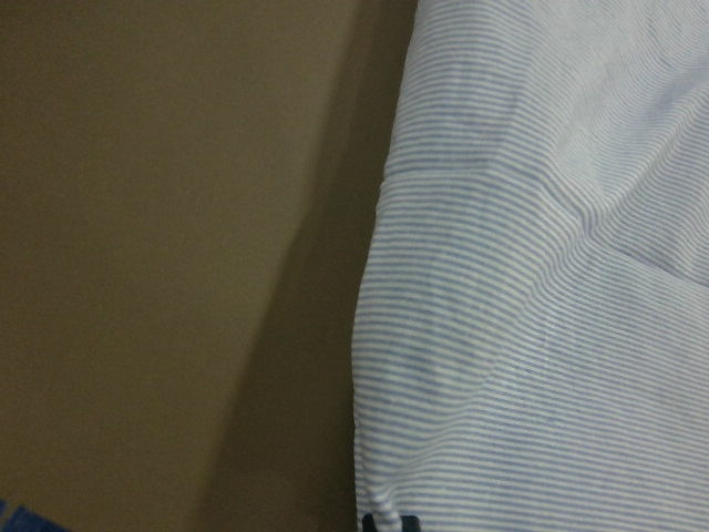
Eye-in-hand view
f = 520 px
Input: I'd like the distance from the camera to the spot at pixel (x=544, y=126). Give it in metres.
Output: approx. 0.176 metres
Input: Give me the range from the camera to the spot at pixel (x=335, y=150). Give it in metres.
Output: approx. 0.185 metres
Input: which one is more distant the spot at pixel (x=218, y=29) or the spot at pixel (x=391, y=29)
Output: the spot at pixel (x=391, y=29)
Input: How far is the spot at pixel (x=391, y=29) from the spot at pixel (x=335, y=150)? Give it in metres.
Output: approx. 0.057 metres
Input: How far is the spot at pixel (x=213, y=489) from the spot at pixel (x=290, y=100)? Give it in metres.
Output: approx. 0.130 metres
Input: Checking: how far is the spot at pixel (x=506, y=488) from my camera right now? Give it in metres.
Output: approx. 0.178 metres
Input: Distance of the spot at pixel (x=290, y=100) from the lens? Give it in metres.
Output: approx. 0.180 metres
